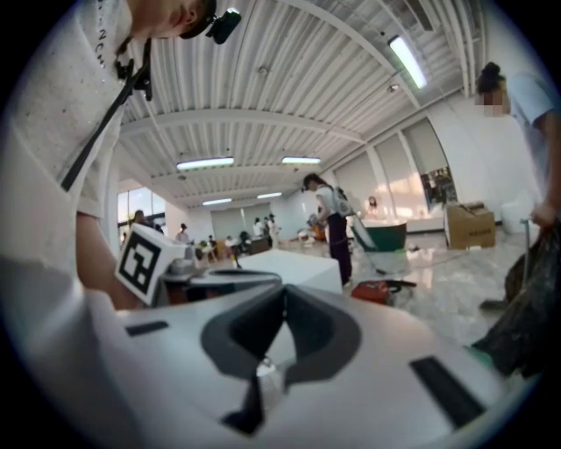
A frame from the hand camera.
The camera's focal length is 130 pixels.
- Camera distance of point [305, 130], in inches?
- Approx. 101.4 in
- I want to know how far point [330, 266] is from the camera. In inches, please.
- Approx. 36.5 in
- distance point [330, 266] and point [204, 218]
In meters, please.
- Approx. 6.149 m
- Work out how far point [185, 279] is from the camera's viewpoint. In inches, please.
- Approx. 4.3 in
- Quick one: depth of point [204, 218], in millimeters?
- Approx. 5541 mm
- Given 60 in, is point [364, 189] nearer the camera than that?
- No
